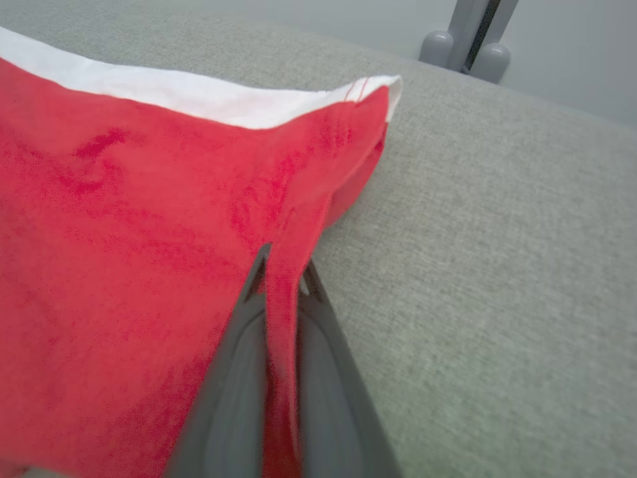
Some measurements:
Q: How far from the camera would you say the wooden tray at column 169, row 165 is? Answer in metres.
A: not in frame
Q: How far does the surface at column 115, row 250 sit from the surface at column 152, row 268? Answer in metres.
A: 0.017
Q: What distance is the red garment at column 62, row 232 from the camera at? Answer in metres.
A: 0.111
